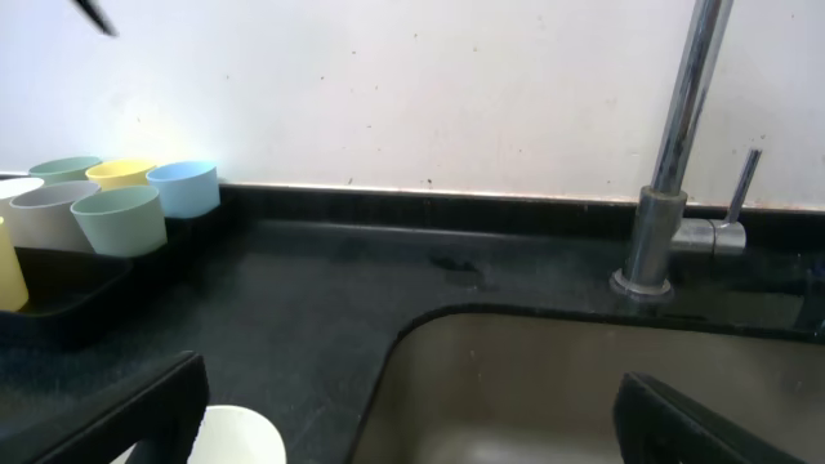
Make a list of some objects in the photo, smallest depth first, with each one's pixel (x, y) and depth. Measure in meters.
white cup: [227, 435], 0.186 m
kitchen sink: [469, 388], 0.308 m
metal faucet: [660, 227], 0.367 m
gray cup: [128, 222], 0.405 m
gray cup: [44, 214], 0.411 m
black tray: [75, 298], 0.419 m
blue cup: [187, 190], 0.482 m
yellow cup: [115, 174], 0.541 m
green cup: [59, 170], 0.556 m

